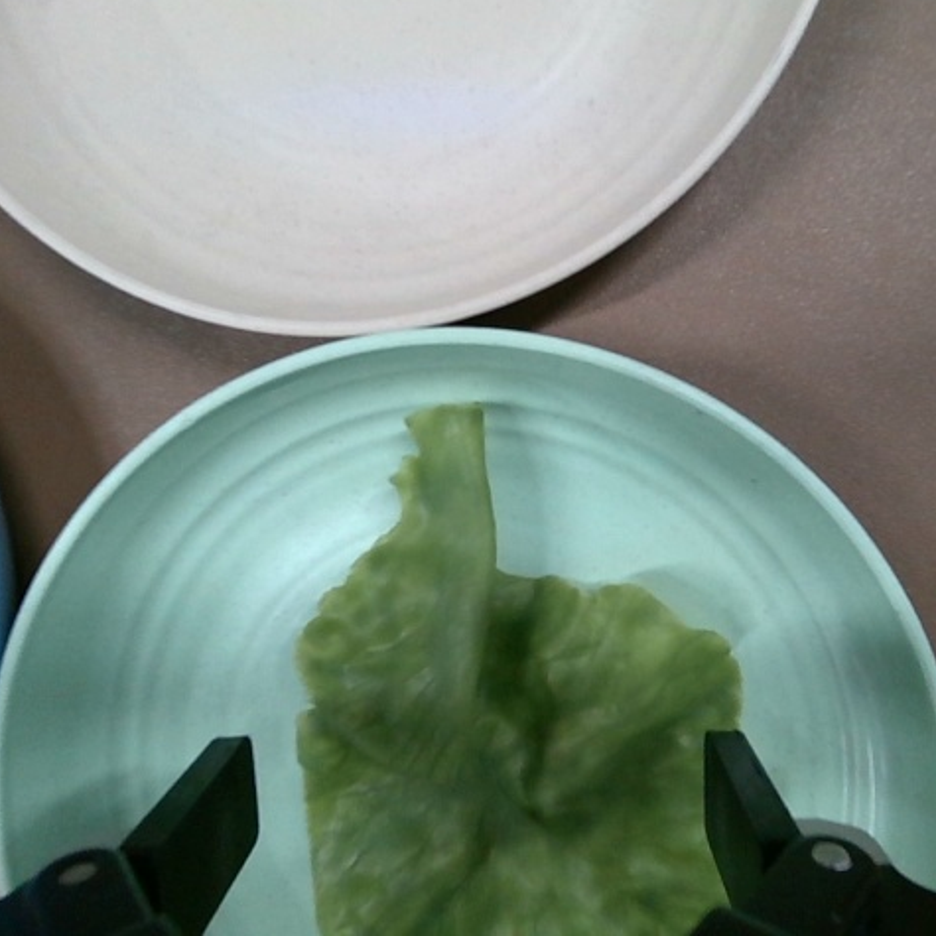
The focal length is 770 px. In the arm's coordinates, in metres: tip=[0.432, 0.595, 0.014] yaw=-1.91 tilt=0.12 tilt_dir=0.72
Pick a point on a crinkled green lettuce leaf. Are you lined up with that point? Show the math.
Crinkled green lettuce leaf: pixel (509, 730)
Going straight down, the gripper lands at: (482, 743)
Offset right in the image: about 0.006 m
Offset up in the image: about 0.003 m
Image right, in the arm's axes = (cos(yaw), sin(yaw)) = (cos(-1.91), sin(-1.91)) = (-0.333, -0.943)
Image up, in the arm's axes = (-sin(yaw), cos(yaw)) = (0.943, -0.333)
Move = offset right * image right + offset up * image up = 0.006 * (-0.333, -0.943) + 0.003 * (0.943, -0.333) = (0.001, -0.007) m
New position = tip + move = (0.432, 0.595) + (0.001, -0.007) = (0.433, 0.588) m
Distance to move = sqrt(0.001^2 + (-0.007)^2) = 0.007 m
Lined up (within 0.02 m)? 0.007 < 0.02, so yes
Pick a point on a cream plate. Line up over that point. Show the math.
Cream plate: pixel (349, 148)
Going straight down, the gripper lands at: (482, 743)
Offset right in the image: about -0.027 m
Offset up in the image: about 0.128 m
Image right, in the arm's axes = (cos(yaw), sin(yaw)) = (cos(-1.91), sin(-1.91)) = (-0.333, -0.943)
Image up, in the arm's axes = (-sin(yaw), cos(yaw)) = (0.943, -0.333)
Move = offset right * image right + offset up * image up = -0.027 * (-0.333, -0.943) + 0.128 * (0.943, -0.333) = (0.130, -0.017) m
New position = tip + move = (0.432, 0.595) + (0.130, -0.017) = (0.562, 0.578) m
Distance to move = sqrt(0.130^2 + (-0.017)^2) = 0.131 m
Lined up already (within 0.02 m)? 0.131 >= 0.02, so no
